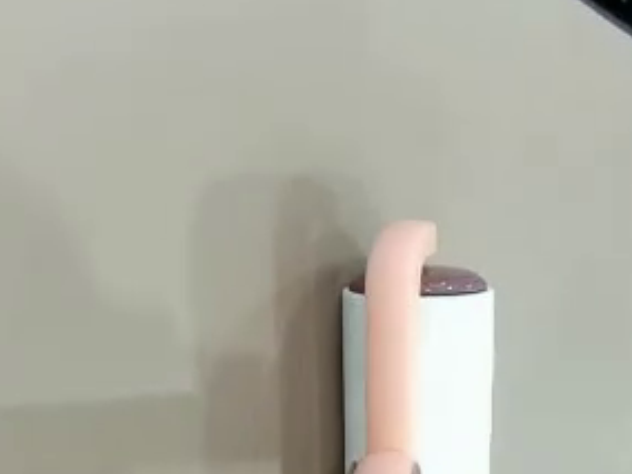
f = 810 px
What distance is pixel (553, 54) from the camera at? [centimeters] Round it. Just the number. 40
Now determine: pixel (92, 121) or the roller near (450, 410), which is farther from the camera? roller near (450, 410)
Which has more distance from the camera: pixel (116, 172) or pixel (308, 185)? pixel (308, 185)
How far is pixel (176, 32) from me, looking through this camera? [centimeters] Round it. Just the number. 18
